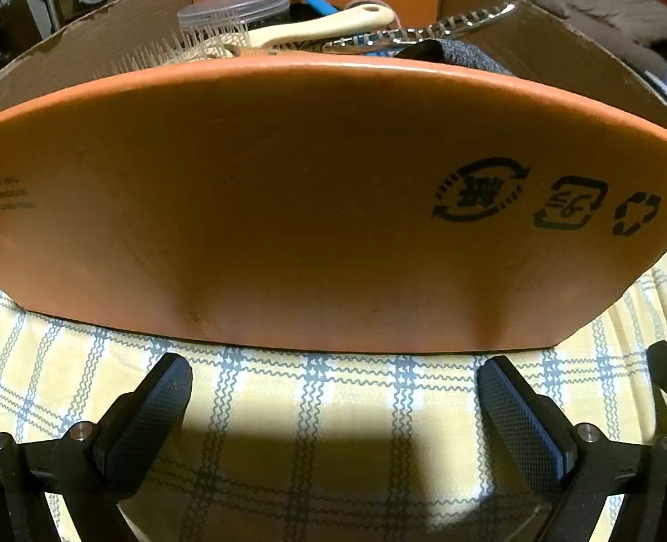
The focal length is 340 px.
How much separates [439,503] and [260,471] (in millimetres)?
55

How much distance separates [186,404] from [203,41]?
195mm

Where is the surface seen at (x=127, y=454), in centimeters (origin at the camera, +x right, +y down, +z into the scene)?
(-5.1, 4.6, 6.5)

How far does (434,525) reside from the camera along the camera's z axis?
79 millimetres

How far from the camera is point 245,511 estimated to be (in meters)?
0.083

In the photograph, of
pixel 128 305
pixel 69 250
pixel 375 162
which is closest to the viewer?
pixel 375 162

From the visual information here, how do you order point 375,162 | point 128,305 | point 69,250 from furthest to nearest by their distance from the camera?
1. point 128,305
2. point 69,250
3. point 375,162

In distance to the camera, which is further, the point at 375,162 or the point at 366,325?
the point at 366,325

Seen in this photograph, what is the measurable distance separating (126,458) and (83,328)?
77 mm

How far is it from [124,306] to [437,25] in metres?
0.197

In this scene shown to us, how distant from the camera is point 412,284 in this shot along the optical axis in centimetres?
7.4

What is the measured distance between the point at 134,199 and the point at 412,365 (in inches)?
3.74

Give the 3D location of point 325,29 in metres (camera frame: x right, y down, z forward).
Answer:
(-0.005, -0.137, 0.162)

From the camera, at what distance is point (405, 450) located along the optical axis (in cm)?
9.4

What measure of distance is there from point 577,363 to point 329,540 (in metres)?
0.108

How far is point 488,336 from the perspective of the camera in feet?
0.322

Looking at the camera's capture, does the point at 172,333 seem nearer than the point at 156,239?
No

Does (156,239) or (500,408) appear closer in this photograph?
(156,239)

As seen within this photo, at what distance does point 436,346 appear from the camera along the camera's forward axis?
104mm

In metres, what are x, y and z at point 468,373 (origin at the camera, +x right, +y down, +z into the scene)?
(0.046, 0.035, 0.108)

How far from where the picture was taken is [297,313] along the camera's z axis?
8.8 cm

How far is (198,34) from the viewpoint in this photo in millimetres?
174

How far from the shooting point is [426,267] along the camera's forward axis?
0.225 feet
